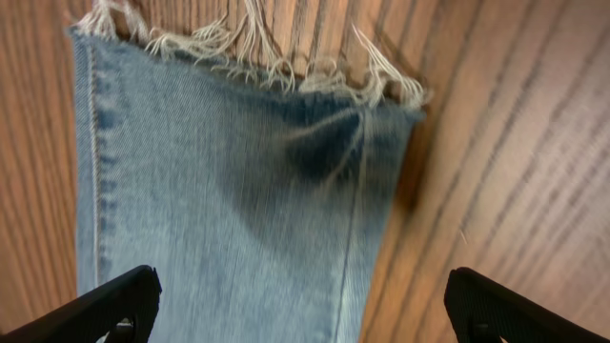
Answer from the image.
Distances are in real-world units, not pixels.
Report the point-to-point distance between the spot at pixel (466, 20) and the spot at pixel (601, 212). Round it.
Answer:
3 inches
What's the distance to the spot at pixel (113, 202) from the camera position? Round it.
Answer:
6 inches
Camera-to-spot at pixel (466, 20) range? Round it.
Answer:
4 inches
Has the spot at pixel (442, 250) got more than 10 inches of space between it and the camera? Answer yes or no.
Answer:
No
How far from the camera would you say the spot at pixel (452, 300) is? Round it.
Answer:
4 inches
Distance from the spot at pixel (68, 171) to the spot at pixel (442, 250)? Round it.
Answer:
7 inches
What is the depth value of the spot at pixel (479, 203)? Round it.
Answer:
4 inches
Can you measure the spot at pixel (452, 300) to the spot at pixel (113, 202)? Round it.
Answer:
6 inches
